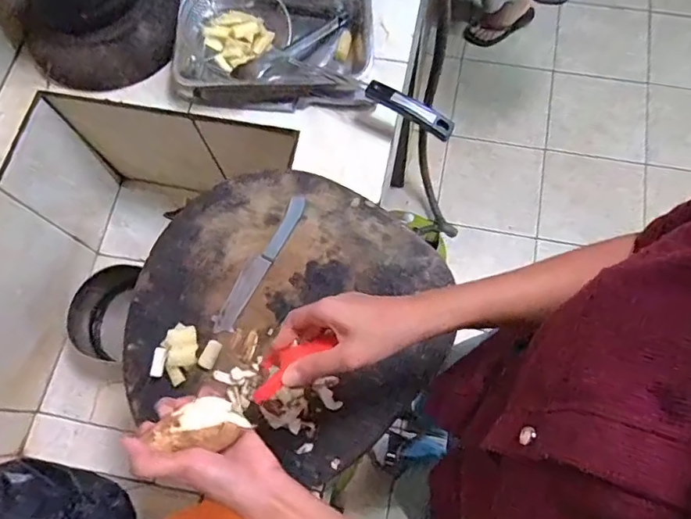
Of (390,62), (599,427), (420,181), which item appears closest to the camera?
(599,427)

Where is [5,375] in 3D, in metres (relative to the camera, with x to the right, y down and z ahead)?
(-0.525, 0.180, 0.783)

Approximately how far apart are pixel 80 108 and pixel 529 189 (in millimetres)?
1169

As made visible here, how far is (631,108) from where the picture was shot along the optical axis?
5.122 ft

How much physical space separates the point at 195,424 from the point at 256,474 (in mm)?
63

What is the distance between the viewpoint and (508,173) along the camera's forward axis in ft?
4.895

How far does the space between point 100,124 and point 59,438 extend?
0.528 m

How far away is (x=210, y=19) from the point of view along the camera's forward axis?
72.6 centimetres

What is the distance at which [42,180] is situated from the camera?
786 millimetres

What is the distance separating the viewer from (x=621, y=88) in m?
1.583

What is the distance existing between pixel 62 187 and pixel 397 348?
27.50 inches

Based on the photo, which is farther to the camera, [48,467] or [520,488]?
[48,467]

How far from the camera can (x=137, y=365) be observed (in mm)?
565

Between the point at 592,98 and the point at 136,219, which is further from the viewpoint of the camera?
the point at 592,98

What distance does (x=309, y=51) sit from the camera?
2.364 feet

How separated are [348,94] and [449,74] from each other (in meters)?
1.027

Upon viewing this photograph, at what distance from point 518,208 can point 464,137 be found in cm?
27.5

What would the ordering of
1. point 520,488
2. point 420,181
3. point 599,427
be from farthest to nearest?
1. point 420,181
2. point 520,488
3. point 599,427

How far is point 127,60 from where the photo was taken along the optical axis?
2.366 feet

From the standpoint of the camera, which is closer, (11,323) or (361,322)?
(361,322)

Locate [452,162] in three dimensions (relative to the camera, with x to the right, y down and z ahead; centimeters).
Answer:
(31.5, -28.5, 149.3)

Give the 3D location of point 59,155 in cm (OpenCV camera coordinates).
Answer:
(-46.2, -16.9, 81.8)

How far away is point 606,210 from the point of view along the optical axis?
1454mm
